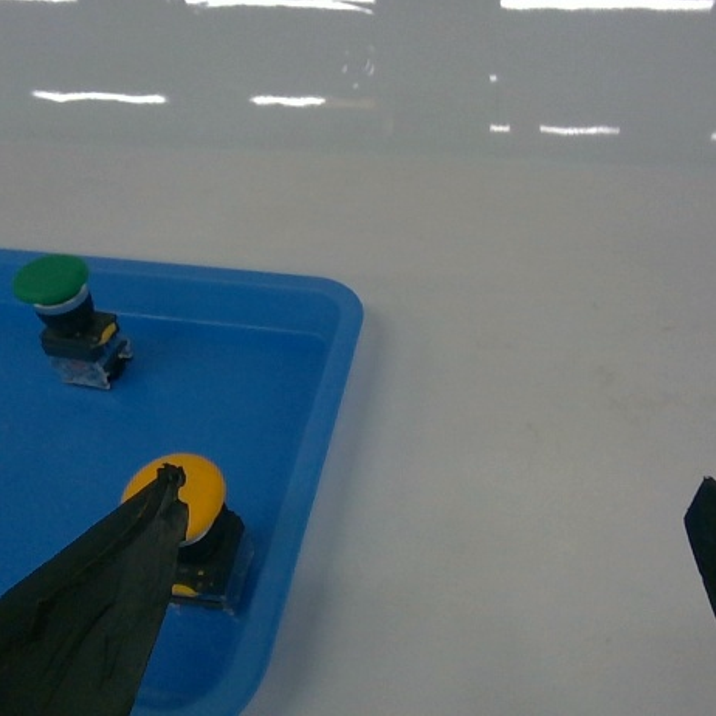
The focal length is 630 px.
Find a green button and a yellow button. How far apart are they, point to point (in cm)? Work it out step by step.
Green button: pixel (55, 278), depth ≈ 32.4 cm
Yellow button: pixel (203, 492), depth ≈ 23.7 cm
Gap across the image ≈ 13.9 cm
Depth gap = 32.4 - 23.7 = 8.7 cm
Distance = √(gap across the image² + depth gap²) = √(13.9² + 8.7²) = 16.4 cm
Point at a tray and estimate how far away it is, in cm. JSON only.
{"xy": [0, 459], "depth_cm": 33.8}
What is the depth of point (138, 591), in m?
0.08
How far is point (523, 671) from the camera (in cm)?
26.2
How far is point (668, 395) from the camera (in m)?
0.36
